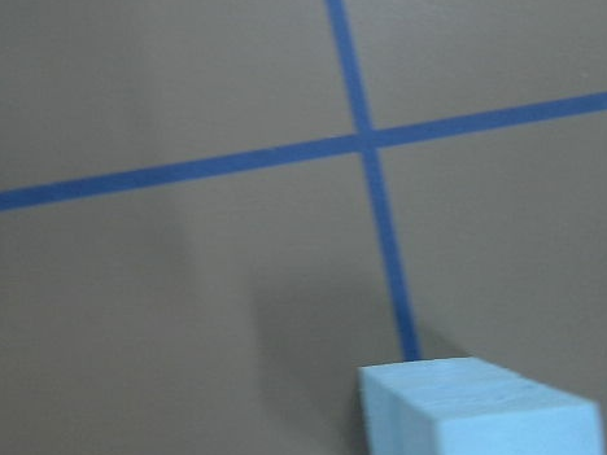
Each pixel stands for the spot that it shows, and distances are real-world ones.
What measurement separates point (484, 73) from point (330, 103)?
8.3 cm

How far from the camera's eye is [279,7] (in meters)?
0.30

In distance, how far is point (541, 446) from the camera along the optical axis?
0.19 meters

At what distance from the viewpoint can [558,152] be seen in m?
0.32

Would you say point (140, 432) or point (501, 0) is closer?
point (140, 432)

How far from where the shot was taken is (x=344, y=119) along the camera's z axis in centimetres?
30.6

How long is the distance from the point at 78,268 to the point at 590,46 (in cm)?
28.8

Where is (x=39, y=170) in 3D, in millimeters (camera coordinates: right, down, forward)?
(-128, -28, 288)

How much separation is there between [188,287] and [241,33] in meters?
0.13

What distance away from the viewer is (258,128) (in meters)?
0.30

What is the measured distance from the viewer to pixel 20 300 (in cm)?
28.5

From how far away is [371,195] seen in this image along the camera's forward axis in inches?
12.04

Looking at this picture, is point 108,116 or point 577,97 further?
point 577,97

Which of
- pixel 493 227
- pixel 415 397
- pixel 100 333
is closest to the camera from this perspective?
pixel 415 397

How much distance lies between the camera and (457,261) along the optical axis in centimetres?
30.9

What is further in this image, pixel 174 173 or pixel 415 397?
pixel 174 173

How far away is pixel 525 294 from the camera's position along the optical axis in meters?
0.31

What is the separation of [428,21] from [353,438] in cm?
21.6

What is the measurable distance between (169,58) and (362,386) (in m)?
0.19

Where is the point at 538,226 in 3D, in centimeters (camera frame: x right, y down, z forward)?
(12.2, -0.1, 31.5)

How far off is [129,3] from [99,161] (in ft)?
0.26

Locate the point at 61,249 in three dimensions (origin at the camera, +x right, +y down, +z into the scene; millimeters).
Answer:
(-117, 11, 288)

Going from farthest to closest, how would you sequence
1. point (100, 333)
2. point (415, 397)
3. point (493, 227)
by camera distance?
point (493, 227) → point (100, 333) → point (415, 397)
